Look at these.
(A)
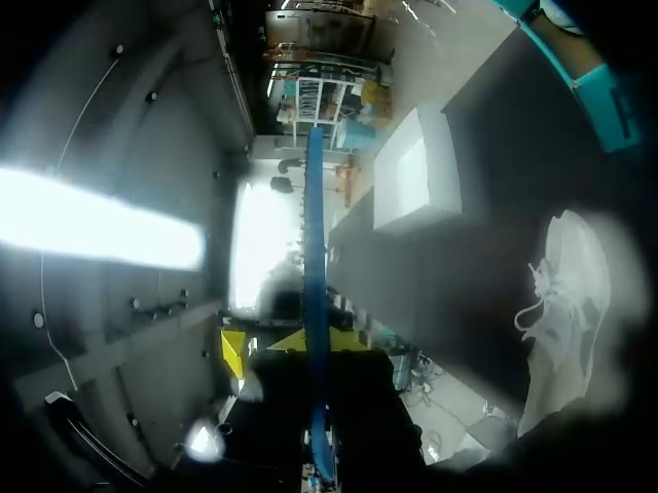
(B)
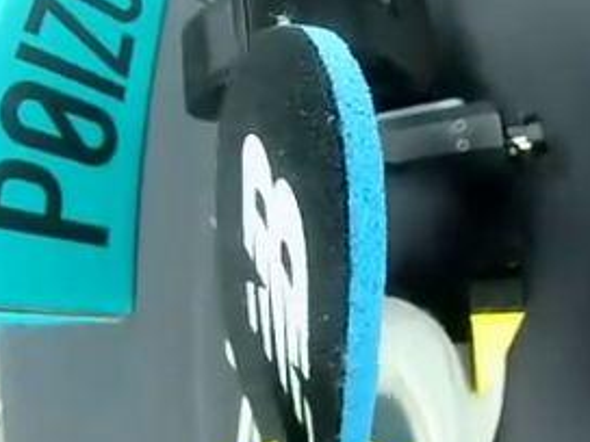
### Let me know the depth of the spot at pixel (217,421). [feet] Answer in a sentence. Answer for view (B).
The spot at pixel (217,421) appears at a camera distance of 0.9 feet.

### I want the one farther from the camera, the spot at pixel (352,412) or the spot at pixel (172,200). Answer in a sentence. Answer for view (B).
Comparing the spot at pixel (352,412) with the spot at pixel (172,200), the object at greater depth is the spot at pixel (172,200).

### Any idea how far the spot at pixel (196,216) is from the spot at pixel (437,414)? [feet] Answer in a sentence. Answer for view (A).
Measured point to point, the spot at pixel (196,216) and the spot at pixel (437,414) are 14.1 feet apart.

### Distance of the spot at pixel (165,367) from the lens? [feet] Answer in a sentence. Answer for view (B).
The camera depth at the spot at pixel (165,367) is 1.0 feet.

